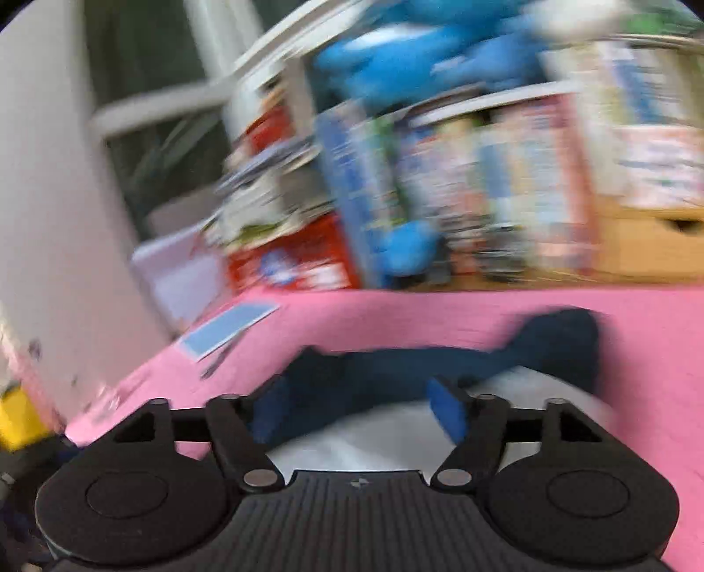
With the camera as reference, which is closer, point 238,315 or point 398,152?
point 398,152

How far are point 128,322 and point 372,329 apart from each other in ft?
1.663

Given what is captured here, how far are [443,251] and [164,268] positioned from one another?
561 millimetres

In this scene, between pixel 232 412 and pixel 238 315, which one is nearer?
pixel 232 412

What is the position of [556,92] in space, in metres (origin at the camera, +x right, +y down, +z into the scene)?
(0.219, -0.236, 0.264)

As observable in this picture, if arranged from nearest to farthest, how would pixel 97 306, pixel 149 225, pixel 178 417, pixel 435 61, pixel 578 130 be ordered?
pixel 178 417 < pixel 578 130 < pixel 435 61 < pixel 97 306 < pixel 149 225

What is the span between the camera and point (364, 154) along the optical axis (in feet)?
1.423

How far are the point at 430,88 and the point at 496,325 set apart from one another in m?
0.315

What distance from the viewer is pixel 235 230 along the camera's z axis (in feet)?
1.810

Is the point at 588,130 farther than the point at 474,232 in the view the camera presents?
No

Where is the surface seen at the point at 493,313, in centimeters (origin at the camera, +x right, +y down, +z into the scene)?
(15.2, 1.2, 35.7)

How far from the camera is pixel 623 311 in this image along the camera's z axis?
26.7 cm

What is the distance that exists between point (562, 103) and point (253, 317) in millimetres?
583

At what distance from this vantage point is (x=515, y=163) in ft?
1.199

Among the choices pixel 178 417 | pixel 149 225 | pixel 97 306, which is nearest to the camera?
pixel 178 417

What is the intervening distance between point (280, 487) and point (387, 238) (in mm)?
450

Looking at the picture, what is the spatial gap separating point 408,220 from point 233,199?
1.005 ft

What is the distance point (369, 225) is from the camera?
1.588 ft

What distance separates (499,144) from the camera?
0.365 meters

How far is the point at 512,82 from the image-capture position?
308 millimetres

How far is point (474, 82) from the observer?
1.095ft

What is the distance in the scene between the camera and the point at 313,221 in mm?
506

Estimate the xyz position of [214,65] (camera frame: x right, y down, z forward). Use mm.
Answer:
(-399, -653, 664)
